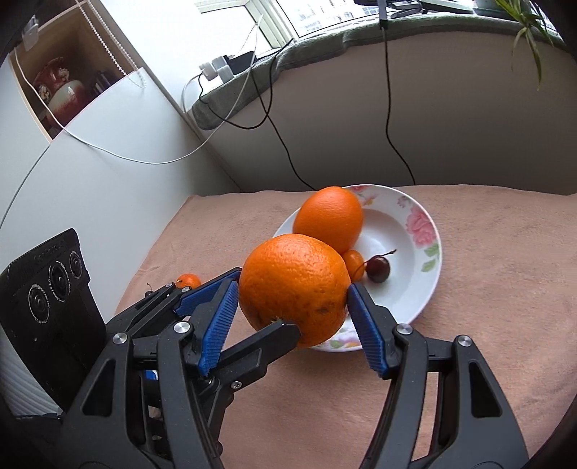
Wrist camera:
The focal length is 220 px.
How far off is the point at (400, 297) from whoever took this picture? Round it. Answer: 16 cm.
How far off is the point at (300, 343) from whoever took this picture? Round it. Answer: 11 cm.
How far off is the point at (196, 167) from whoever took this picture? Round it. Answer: 57 cm.
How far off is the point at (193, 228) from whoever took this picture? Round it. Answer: 44 cm.
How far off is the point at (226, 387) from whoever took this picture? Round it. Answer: 7 cm.
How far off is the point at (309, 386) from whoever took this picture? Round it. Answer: 16 cm.
